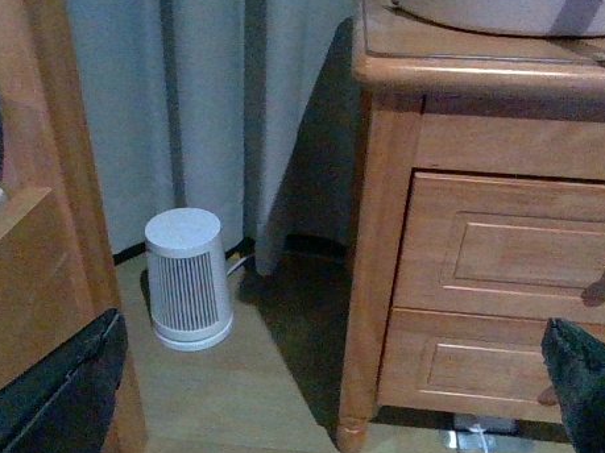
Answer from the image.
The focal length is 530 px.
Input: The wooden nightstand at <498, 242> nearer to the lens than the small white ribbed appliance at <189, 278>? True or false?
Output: True.
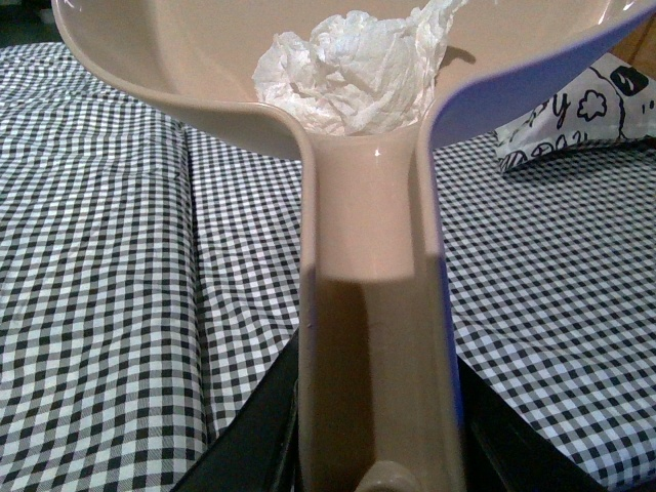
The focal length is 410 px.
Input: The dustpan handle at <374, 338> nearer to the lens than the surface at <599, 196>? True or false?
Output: True.
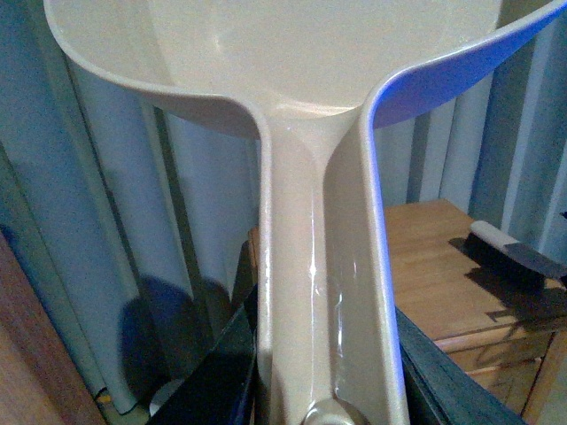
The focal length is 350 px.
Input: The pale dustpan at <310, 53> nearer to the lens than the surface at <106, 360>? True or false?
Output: True.
